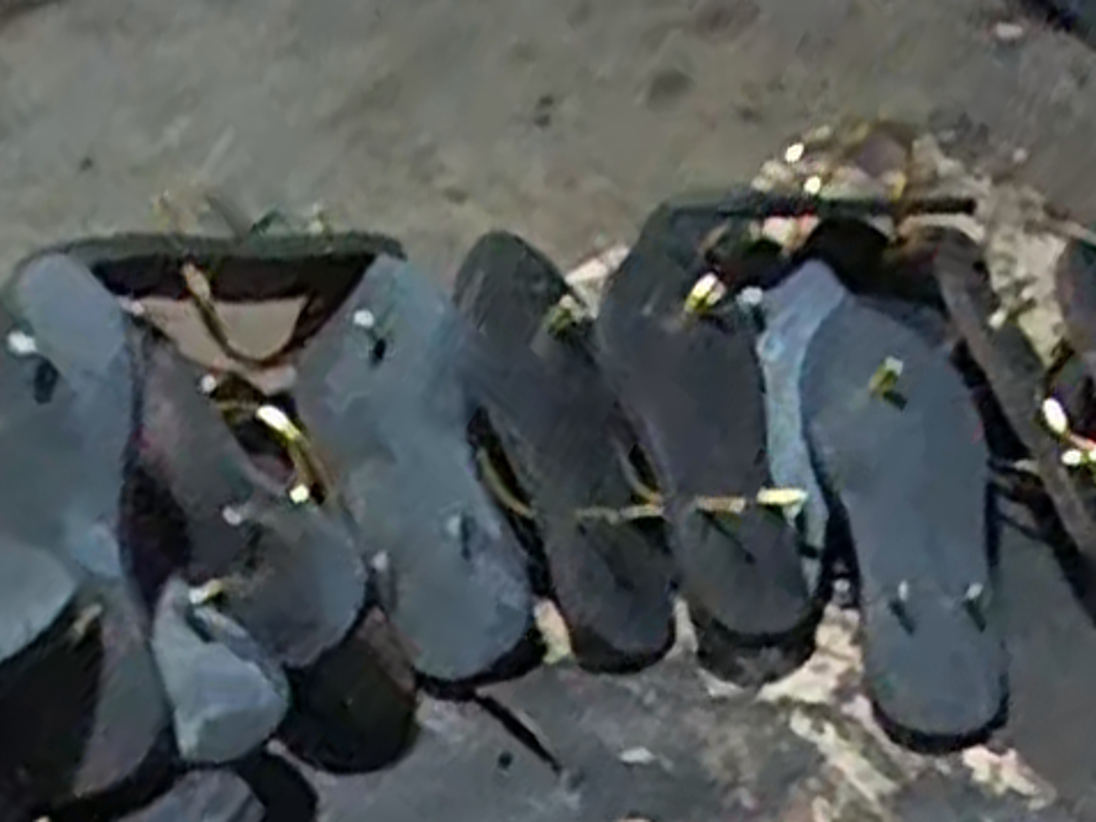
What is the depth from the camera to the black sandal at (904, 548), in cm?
89.1
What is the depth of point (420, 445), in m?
0.848
